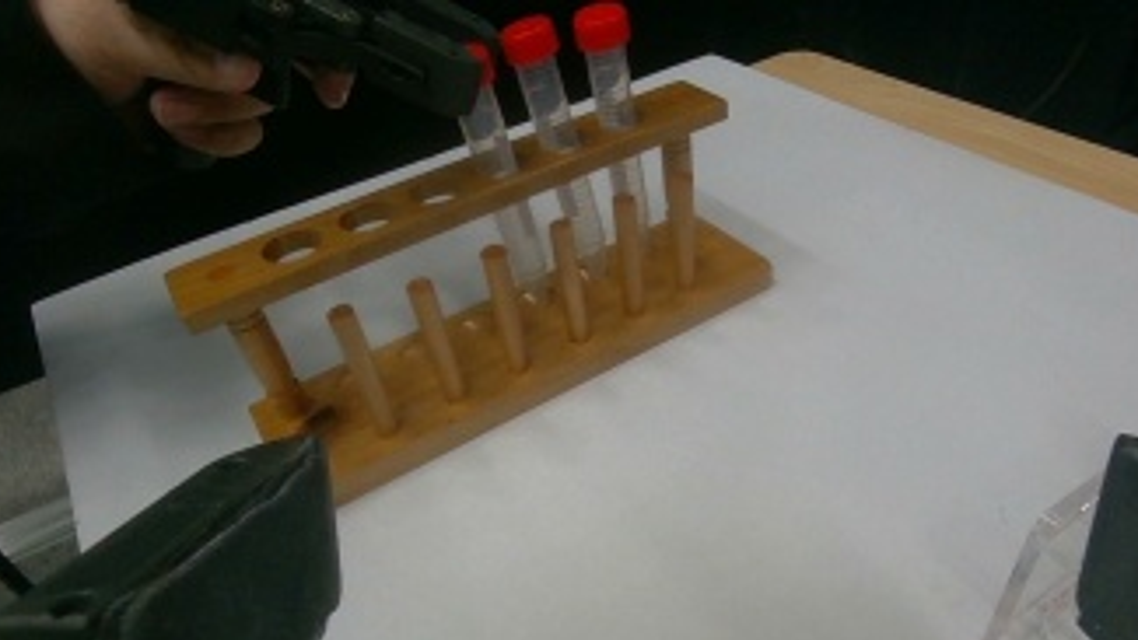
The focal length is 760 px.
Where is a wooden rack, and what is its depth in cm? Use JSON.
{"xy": [414, 393], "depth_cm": 32.3}
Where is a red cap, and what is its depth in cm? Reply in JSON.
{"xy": [600, 40], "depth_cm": 29.8}
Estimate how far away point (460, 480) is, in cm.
30.5
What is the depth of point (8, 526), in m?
1.188
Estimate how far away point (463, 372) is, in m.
0.330
